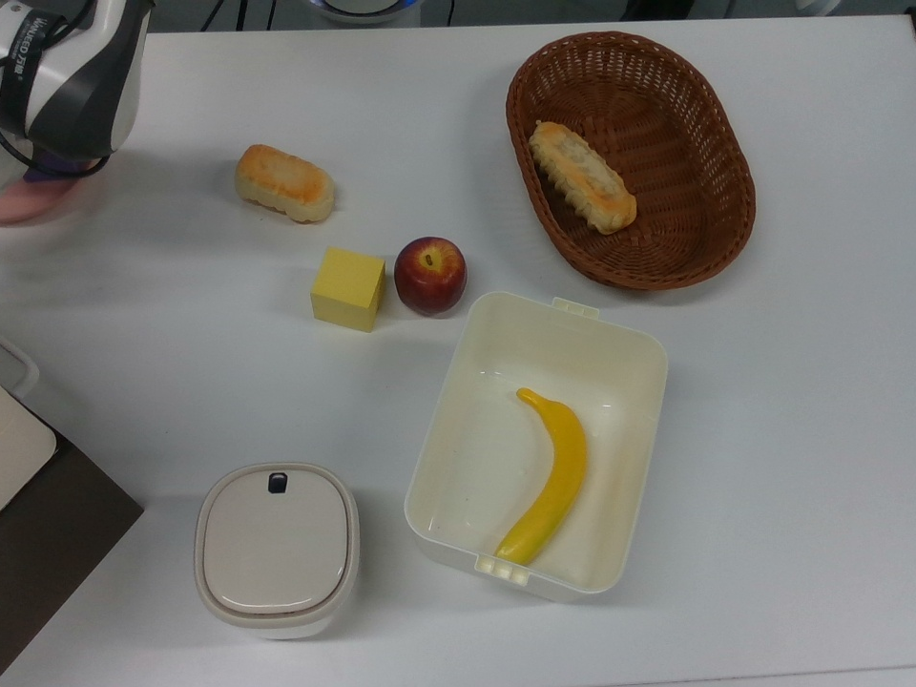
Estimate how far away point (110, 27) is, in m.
0.66
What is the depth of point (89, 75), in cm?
65.2
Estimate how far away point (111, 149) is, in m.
0.70
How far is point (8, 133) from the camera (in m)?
0.73
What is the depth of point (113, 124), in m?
0.68
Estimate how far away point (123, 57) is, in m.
0.67
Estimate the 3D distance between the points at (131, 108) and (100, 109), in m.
0.03
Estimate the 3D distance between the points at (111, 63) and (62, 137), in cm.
7.0
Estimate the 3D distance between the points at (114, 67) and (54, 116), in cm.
6.0
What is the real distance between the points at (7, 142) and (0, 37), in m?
0.12
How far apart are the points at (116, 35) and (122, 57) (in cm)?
1.7
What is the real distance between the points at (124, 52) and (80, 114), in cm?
6.1
